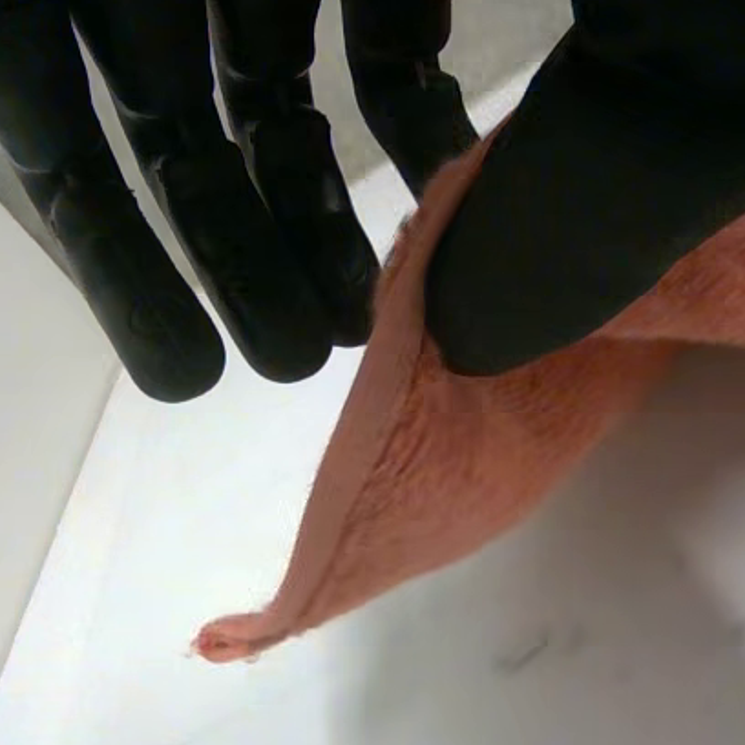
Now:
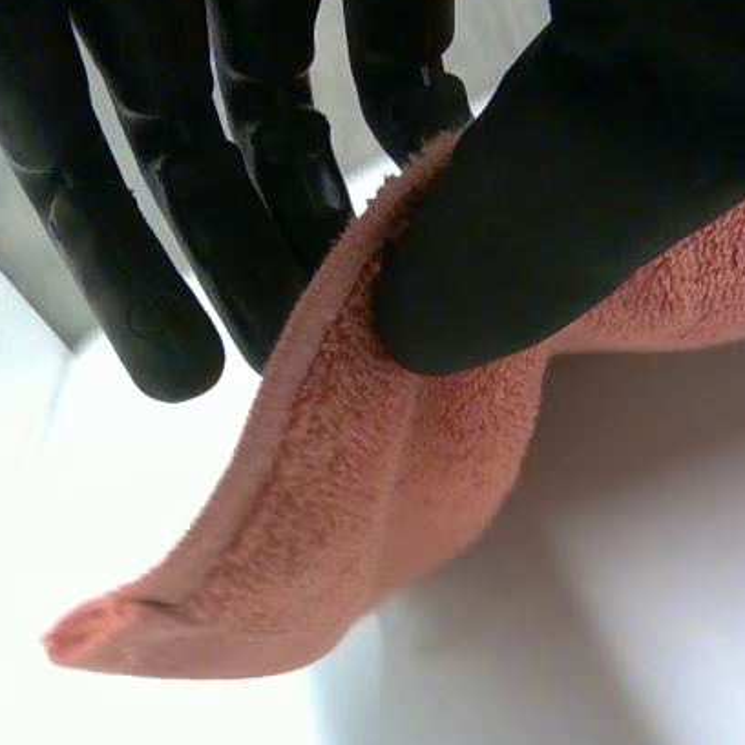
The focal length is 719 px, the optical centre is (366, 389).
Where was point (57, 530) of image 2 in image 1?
[95, 528]
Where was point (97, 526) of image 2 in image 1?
[135, 523]
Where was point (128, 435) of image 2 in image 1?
[175, 425]
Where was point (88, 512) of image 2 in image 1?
[127, 507]
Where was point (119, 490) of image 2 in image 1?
[160, 483]
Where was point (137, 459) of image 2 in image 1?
[181, 449]
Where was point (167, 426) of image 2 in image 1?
[214, 413]
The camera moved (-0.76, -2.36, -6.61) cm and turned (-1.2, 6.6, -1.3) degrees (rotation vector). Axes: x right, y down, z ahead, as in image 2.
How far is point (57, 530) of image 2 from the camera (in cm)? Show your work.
Match in image 1: (95, 528)
Lens distortion: small
Without the rotation = (95, 528) rotated by (1.2, -6.6, 1.3) degrees = (-6, 512)
Shift in x = -6 - 57 = -63 px
Pixels from centre = -6 - 366 = -372 px
Depth = (focal length · move right - pixels from centre · move ahead) / shift = (719 · (-0.76) - (-372) · (-6.61)) / (-63) = (-546.44 - 2458.92) / (-63) = -3005.36 / (-63) = 47.7 cm
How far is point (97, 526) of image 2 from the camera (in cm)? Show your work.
Match in image 1: (135, 523)
Lens distortion: small
Without the rotation = (135, 523) rotated by (1.2, -6.6, 1.3) degrees = (38, 507)
Shift in x = 38 - 97 = -59 px
Pixels from centre = 38 - 366 = -328 px
Depth = (focal length · move right - pixels from centre · move ahead) / shift = (719 · (-0.76) - (-328) · (-6.61)) / (-59) = (-546.44 - 2168.08) / (-59) = -2714.52 / (-59) = 46.0 cm
